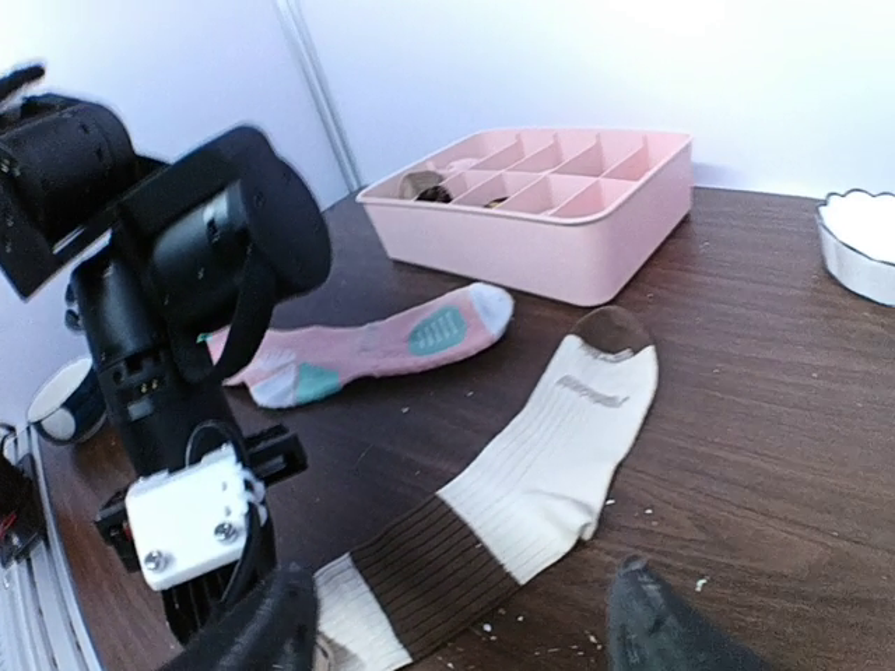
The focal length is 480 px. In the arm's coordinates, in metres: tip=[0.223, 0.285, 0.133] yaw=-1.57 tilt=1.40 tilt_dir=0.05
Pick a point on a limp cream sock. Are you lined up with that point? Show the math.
Limp cream sock: pixel (402, 593)
Spot straight below the gripper: below the picture
Gap right in the picture ≈ -0.067 m
Gap up in the picture ≈ 0.061 m
Picture right, in the arm's axes = (cos(yaw), sin(yaw)) = (cos(-1.57), sin(-1.57)) = (0.001, -1.000)
Picture up, in the arm's axes = (-sin(yaw), cos(yaw)) = (1.000, 0.001)
Move = gap right · picture right + gap up · picture up = -0.067 · (0.001, -1.000) + 0.061 · (1.000, 0.001) = (0.061, 0.067) m
Goal = tip + move = (0.223, 0.285) + (0.061, 0.067) = (0.284, 0.352) m
Length of the move = √(0.061² + 0.067²) = 0.091 m
Lined up (within 0.02 m)? 0.091 ≥ 0.02, so no
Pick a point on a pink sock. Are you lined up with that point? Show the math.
Pink sock: pixel (299, 366)
Spot straight below the gripper: below the picture
Gap right in the picture ≈ -0.170 m
Gap up in the picture ≈ 0.263 m
Picture right, in the arm's axes = (cos(yaw), sin(yaw)) = (cos(-1.57), sin(-1.57)) = (0.001, -1.000)
Picture up, in the arm's axes = (-sin(yaw), cos(yaw)) = (1.000, 0.001)
Move = gap right · picture right + gap up · picture up = -0.170 · (0.001, -1.000) + 0.263 · (1.000, 0.001) = (0.263, 0.170) m
Goal = tip + move = (0.223, 0.285) + (0.263, 0.170) = (0.486, 0.455) m
Length of the move = √(0.263² + 0.170²) = 0.313 m
Lined up (within 0.02 m)? 0.313 ≥ 0.02, so no
